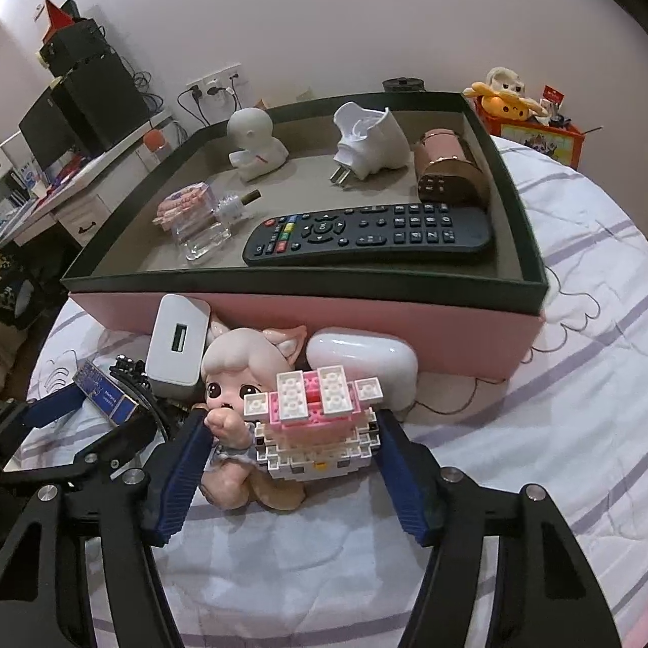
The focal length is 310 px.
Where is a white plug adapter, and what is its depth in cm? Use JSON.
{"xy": [366, 140], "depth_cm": 18.9}
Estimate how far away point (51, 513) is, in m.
0.050
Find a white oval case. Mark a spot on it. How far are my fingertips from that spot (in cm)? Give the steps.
Where the fingertips would meet: pixel (292, 423), depth: about 12.9 cm
White oval case: pixel (361, 359), depth: about 10.4 cm
Ahead = object depth - fingertip depth = 10.4 - 12.9 = -2.5 cm
Right of the fingertips: about 2.3 cm
Down from the fingertips: about -2.9 cm
Distance = sqrt(ahead^2 + right^2 + down^2) = sqrt((-2.5)^2 + 2.3^2 + (-2.9)^2) = 4.5 cm
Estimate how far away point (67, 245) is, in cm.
138.8
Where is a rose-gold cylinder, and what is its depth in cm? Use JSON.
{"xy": [448, 168], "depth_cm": 14.3}
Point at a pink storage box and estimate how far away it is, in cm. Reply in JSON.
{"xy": [346, 314], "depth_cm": 11.4}
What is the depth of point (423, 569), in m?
0.084
